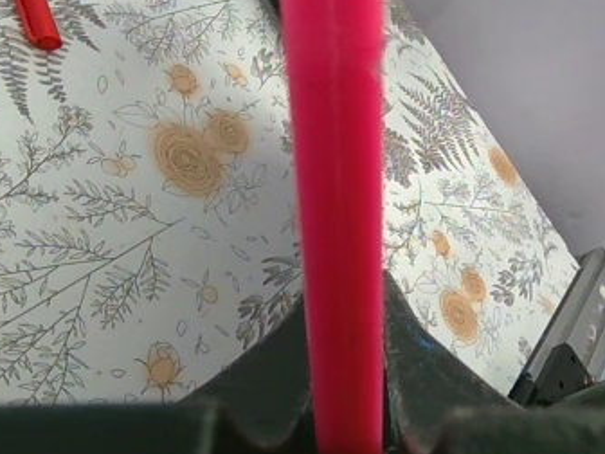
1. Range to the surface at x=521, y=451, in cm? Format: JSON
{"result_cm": 3.5}
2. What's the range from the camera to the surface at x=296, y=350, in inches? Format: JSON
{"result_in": 3.9}
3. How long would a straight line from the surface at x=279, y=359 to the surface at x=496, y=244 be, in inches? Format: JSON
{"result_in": 19.7}
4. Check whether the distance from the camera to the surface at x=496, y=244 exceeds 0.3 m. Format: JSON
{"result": true}
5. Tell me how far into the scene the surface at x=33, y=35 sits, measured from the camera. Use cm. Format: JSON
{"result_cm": 34.4}
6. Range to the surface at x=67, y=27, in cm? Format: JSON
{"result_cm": 36.8}
